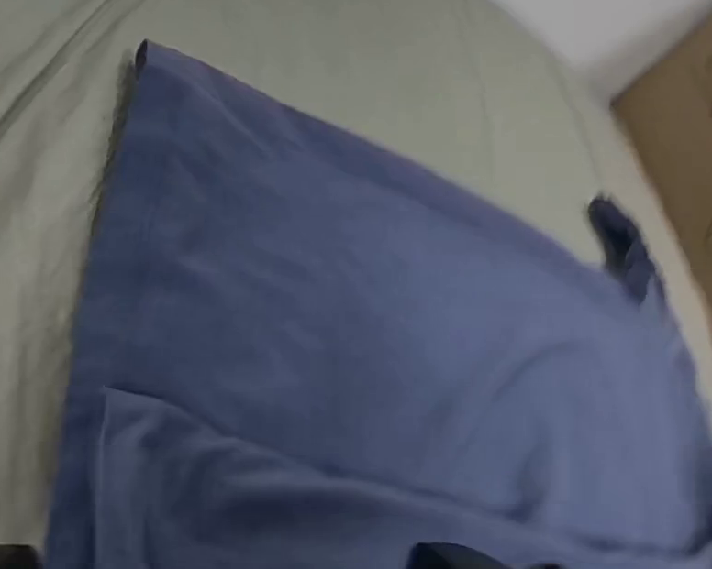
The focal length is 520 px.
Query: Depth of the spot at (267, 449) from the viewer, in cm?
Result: Around 15.9cm.
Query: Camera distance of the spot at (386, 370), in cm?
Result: The camera is 21.1cm from the spot at (386, 370).
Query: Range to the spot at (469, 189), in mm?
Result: Estimated at 338mm.
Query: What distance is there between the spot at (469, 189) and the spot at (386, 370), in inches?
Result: About 6.7in, straight-line.
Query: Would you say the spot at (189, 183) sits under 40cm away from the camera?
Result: yes
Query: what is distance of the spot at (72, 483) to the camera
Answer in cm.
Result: The depth is 11.6cm.
